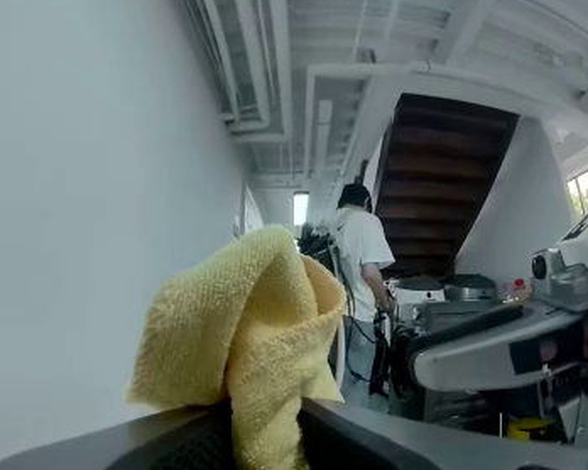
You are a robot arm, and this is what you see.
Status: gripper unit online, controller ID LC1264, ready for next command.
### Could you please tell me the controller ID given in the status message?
It is LC1264.

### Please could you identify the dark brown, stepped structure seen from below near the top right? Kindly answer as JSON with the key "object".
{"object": "staircase"}

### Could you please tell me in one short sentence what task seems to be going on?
The gripper is holding up a yellow cloth.

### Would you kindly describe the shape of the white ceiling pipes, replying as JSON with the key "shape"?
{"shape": "long tubes with bends"}

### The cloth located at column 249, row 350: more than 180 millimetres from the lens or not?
no

